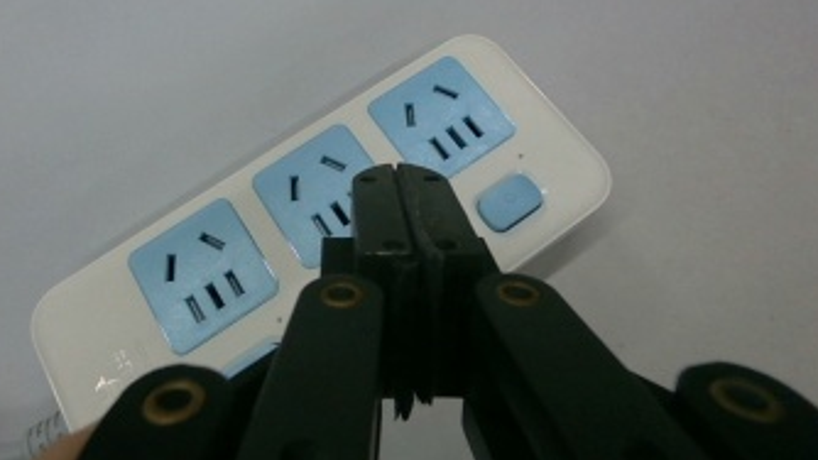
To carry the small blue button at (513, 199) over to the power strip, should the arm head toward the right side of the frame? no
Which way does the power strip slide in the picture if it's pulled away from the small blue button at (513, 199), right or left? left
